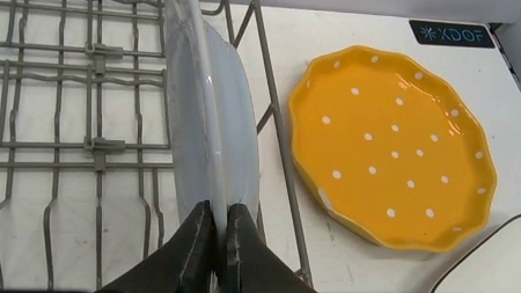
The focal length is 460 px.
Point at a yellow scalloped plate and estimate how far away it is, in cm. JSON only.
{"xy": [390, 147], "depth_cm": 39.6}
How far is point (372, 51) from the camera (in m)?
0.420
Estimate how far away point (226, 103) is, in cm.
14.8
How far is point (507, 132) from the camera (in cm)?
46.1
